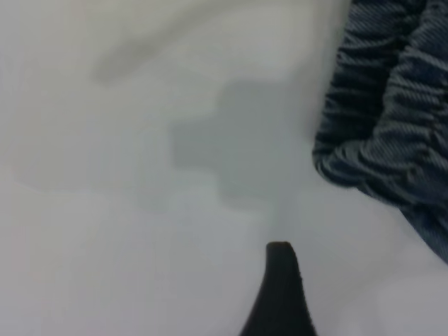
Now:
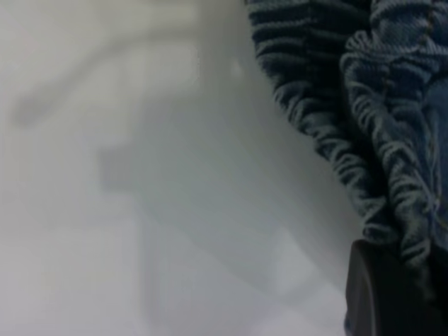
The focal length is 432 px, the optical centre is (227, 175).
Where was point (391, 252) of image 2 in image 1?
on the gripper
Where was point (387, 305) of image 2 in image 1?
on the gripper
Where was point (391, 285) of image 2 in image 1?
on the gripper
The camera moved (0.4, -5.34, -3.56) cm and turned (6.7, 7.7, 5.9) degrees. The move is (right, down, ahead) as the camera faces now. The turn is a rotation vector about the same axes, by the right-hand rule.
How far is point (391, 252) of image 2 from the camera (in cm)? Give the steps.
Same point in image 1: it moves with the camera, so can't triangulate
Estimated depth ≈ 12.0 cm
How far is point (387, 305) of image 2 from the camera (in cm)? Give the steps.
Same point in image 1: it moves with the camera, so can't triangulate
Estimated depth ≈ 9.3 cm
